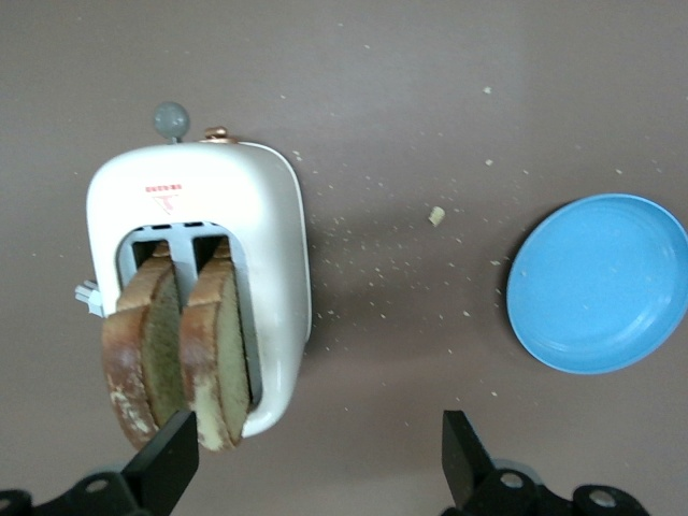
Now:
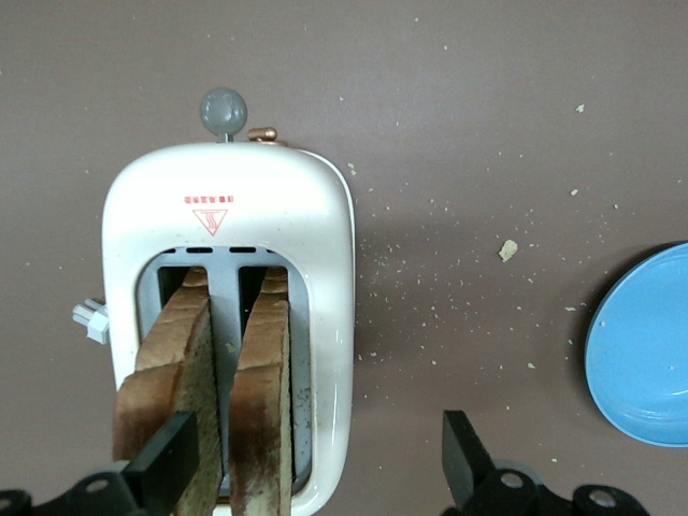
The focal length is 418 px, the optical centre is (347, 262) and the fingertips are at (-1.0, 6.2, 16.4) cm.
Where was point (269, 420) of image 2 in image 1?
[206, 335]
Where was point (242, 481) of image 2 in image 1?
[190, 375]
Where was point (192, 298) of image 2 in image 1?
[159, 263]
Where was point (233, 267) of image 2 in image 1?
[188, 238]
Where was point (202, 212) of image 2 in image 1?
[160, 198]
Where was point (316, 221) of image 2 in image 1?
[247, 200]
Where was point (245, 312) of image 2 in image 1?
[199, 270]
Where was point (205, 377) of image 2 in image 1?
[173, 321]
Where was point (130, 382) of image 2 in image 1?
[111, 317]
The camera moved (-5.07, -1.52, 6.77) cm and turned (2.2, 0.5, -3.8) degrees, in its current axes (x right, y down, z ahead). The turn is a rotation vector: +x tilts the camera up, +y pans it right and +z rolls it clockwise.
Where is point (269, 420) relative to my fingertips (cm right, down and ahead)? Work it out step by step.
Same point in image 1: (206, 335)
Lens distortion: small
Corrected for the turn = (206, 335) rotated by (-2.2, -0.5, 3.8) degrees = (196, 342)
Disparity in y = 342 - 420 = -78 px
Pixels from centre = 342 - 262 = 80 px
Depth = (focal length · move down - pixels from centre · move ahead) / disparity = (418 · (-1.52) - 80 · 6.77) / (-78) = (-635.36 - 541.6) / (-78) = -1176.96 / (-78) = 15.1 cm
Right of the camera = (x - centre x) · depth / focal length = (269 - 347) · 15.1 / 418 = -2.8 cm
Down from the camera = (y - centre y) · depth / focal length = (420 - 262) · 15.1 / 418 = 5.7 cm
Offset = (right, down, depth) - fingertips = (-2.8, 5.7, 15.1) - (-1.0, 6.2, 16.4) = (-1.8, -0.5, -1.3) cm
Between the fingers? yes
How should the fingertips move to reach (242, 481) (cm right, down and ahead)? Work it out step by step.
Same point in image 1: (190, 375)
Lens distortion: small
Corrected for the turn = (190, 375) rotated by (-2.2, -0.5, 3.8) degrees = (176, 382)
Disparity in y = 382 - 481 = -99 px
Pixels from centre = 382 - 262 = 120 px
Depth = (focal length · move down - pixels from centre · move ahead) / disparity = (418 · (-1.52) - 120 · 6.77) / (-99) = (-635.36 - 812.4) / (-99) = -1447.76 / (-99) = 14.6 cm
Right of the camera = (x - centre x) · depth / focal length = (242 - 347) · 14.6 / 418 = -3.7 cm
Down from the camera = (y - centre y) · depth / focal length = (481 - 262) · 14.6 / 418 = 7.6 cm
Offset = (right, down, depth) - fingertips = (-3.7, 7.6, 14.6) - (-1.0, 6.2, 16.4) = (-2.7, 1.4, -1.8) cm
Between the fingers? maybe
